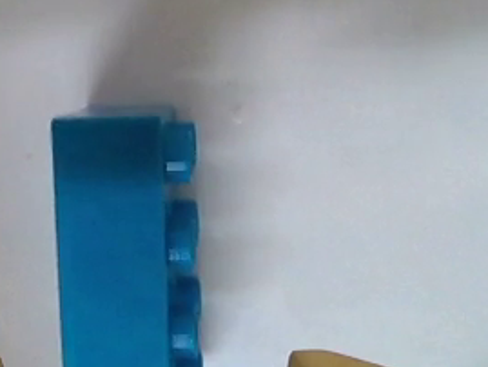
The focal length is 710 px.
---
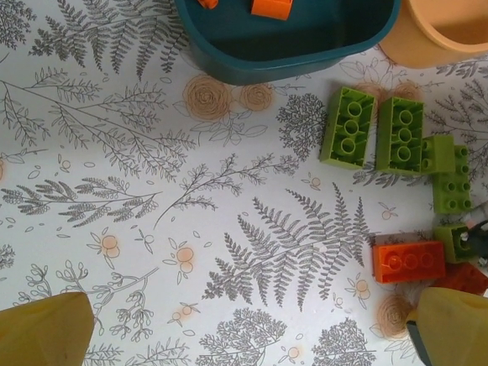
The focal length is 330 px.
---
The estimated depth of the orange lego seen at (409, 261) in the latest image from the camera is 282 mm.
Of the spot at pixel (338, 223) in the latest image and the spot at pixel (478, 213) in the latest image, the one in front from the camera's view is the spot at pixel (478, 213) in the latest image.
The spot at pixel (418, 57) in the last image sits 279 mm from the camera.
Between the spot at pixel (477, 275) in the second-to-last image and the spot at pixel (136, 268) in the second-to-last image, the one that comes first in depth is the spot at pixel (136, 268) in the second-to-last image.
